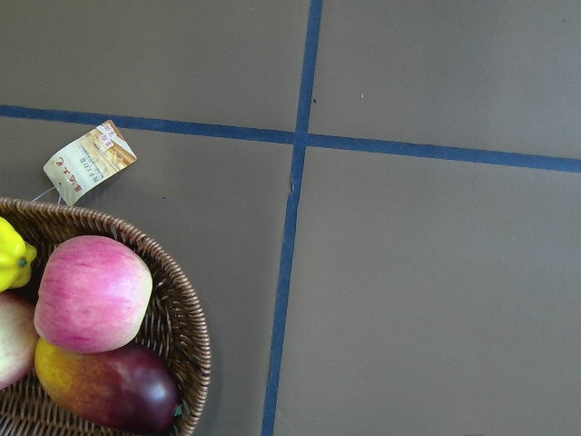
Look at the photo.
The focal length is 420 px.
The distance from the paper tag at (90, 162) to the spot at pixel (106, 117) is 0.04 meters.
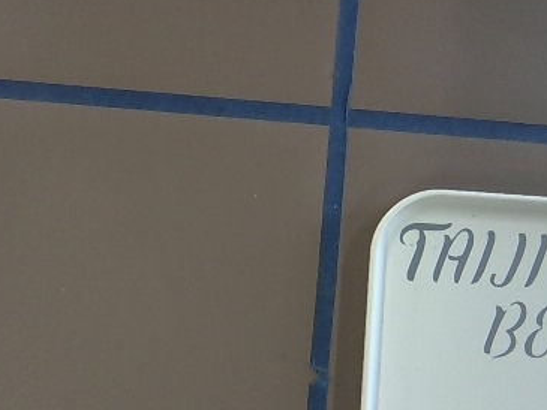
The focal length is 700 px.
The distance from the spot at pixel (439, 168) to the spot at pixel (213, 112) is 0.12 meters.
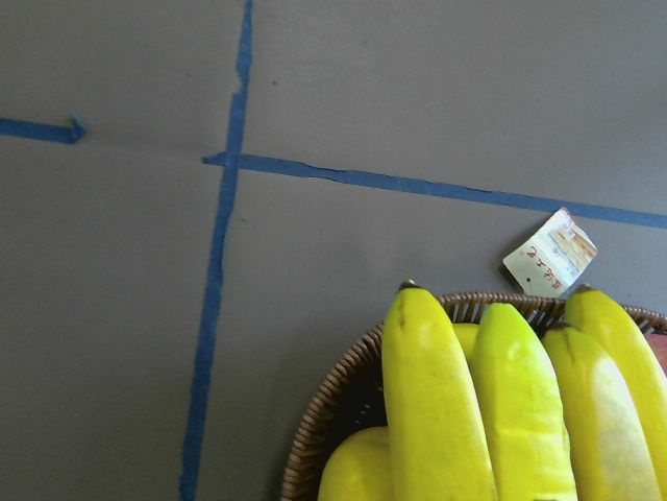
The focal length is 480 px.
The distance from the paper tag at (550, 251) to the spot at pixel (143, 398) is 0.28 meters.
